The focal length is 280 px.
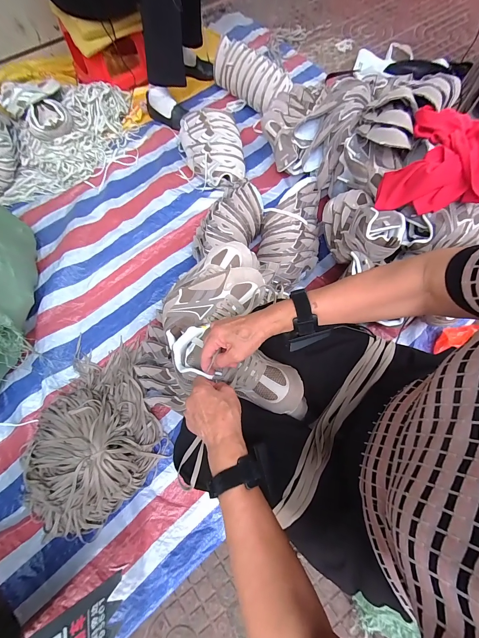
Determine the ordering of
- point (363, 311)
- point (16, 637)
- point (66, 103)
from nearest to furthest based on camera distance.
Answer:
point (363, 311) < point (16, 637) < point (66, 103)

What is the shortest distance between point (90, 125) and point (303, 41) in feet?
3.537

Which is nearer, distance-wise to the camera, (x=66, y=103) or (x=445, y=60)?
(x=66, y=103)

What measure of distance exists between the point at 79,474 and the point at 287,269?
725mm

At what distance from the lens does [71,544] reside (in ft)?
2.178

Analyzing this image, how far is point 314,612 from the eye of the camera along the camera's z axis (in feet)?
0.766

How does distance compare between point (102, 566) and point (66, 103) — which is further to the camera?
point (66, 103)

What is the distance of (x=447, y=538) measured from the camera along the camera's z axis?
171 millimetres

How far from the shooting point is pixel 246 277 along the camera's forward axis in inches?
22.70

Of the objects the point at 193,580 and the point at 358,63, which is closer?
the point at 193,580

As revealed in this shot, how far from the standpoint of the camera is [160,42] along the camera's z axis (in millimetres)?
1097

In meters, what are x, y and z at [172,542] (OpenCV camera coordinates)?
(-0.164, 0.551, 0.644)

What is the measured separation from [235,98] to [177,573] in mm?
1645

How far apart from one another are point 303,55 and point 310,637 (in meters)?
1.881

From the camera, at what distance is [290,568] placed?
25.4 cm

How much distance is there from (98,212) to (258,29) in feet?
3.899

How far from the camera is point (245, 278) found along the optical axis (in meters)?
0.576

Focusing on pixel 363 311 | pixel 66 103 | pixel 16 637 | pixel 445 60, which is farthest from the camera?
pixel 445 60

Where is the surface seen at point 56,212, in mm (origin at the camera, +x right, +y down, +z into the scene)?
(-665, -383, 1048)

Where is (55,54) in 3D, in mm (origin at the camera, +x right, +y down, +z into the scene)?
(-749, -1071, 1221)

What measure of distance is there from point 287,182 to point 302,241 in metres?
0.376

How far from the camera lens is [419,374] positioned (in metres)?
0.426

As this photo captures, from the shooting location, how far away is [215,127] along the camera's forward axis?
3.289 feet
